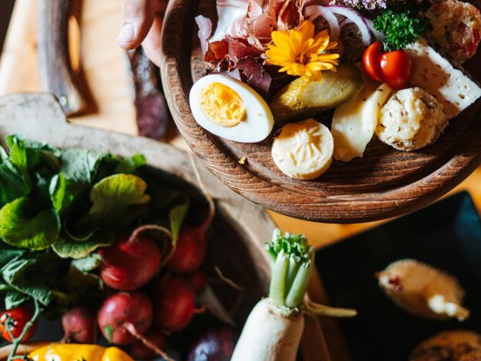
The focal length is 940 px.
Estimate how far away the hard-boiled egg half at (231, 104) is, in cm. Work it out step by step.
Edges: (190, 89), (272, 130)
True size ≈ 6.2 cm
Size in the image = √((272 − 190)² + (130 − 89)²) = 92 px
Depth = focal length × true size / size in the image = 940 × 6.2 / 92 = 63.3 cm
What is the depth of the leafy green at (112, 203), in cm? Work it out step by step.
Edges: (89, 198), (150, 198)
True size ≈ 4.6 cm
Size in the image = 150 − 89 = 61 px
Depth = focal length × true size / size in the image = 940 × 4.6 / 61 = 70.9 cm
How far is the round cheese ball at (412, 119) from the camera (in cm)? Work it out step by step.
Edges: (378, 119), (448, 119)
True size ≈ 4.7 cm
Size in the image = 448 − 378 = 70 px
Depth = focal length × true size / size in the image = 940 × 4.7 / 70 = 63.1 cm
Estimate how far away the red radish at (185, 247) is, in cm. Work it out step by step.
Edges: (200, 227), (179, 273)
True size ≈ 4.1 cm
Size in the image = √((200 − 179)² + (273 − 227)²) = 51 px
Depth = focal length × true size / size in the image = 940 × 4.1 / 51 = 75.6 cm
